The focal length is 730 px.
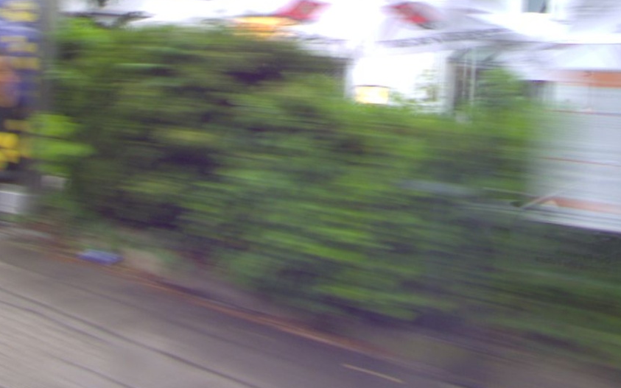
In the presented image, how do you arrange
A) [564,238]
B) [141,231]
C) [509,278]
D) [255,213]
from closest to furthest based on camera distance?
1. [564,238]
2. [509,278]
3. [255,213]
4. [141,231]

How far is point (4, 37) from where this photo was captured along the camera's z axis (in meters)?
6.57

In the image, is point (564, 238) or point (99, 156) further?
point (99, 156)

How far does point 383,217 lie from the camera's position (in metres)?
4.74

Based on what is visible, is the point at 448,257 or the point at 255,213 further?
the point at 255,213

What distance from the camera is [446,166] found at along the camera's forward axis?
4795 mm

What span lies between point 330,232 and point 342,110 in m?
0.99

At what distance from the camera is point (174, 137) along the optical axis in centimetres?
525

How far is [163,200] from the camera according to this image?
5.55 m

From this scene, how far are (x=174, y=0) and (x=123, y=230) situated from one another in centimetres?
2511

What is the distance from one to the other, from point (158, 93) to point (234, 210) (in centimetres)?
105

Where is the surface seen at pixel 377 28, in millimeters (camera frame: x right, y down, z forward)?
(952, -2290, 10327)

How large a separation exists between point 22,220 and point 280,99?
3516mm

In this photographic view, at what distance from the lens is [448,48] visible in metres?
10.0

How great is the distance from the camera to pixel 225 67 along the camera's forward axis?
5.27 metres

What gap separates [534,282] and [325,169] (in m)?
1.47

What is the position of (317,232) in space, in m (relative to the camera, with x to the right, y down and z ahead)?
(0.04, 0.24, 4.85)

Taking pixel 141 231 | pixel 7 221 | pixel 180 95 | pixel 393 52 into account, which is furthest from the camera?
pixel 393 52

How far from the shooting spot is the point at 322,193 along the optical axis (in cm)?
496

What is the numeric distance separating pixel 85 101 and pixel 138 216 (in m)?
1.11

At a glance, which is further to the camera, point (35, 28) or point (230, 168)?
point (35, 28)

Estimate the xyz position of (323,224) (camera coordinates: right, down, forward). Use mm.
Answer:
(76, 190, 4905)

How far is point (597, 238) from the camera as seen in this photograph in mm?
4314
